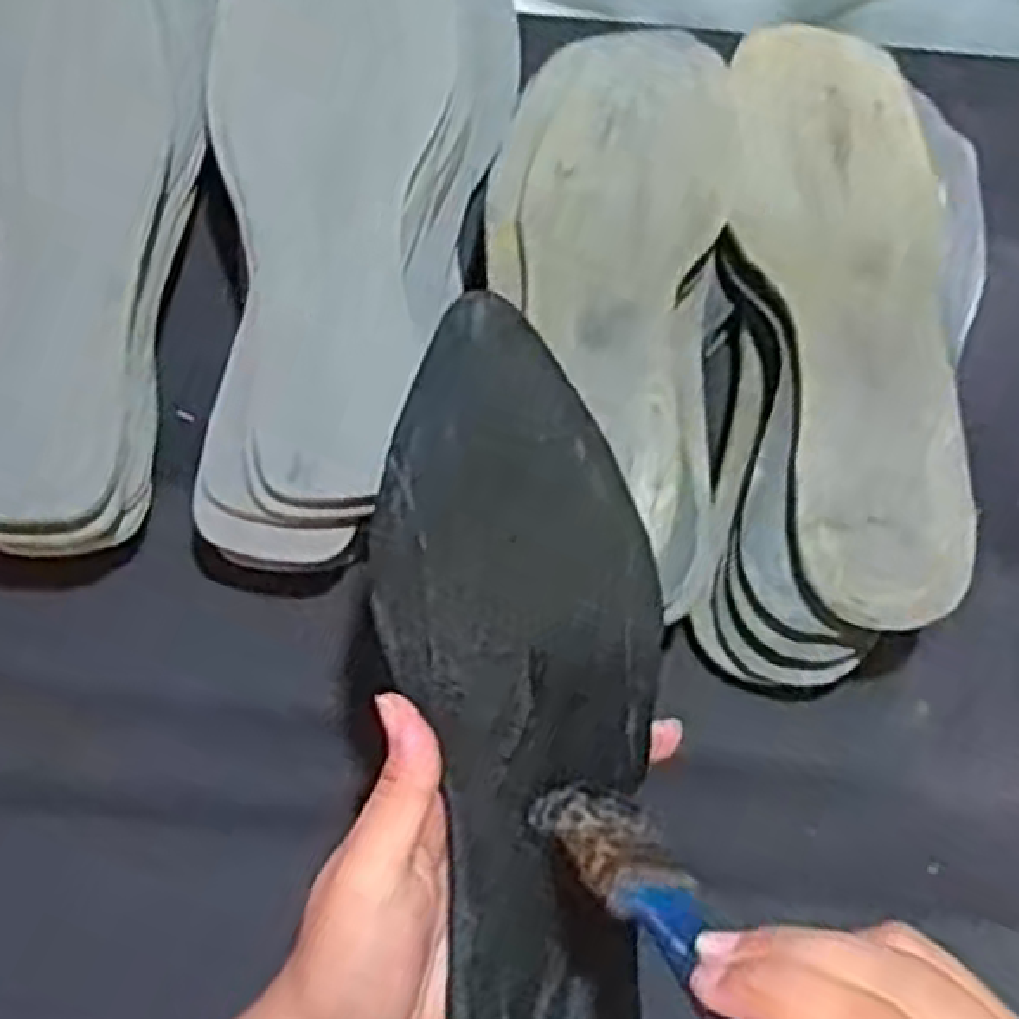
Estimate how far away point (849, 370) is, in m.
0.43
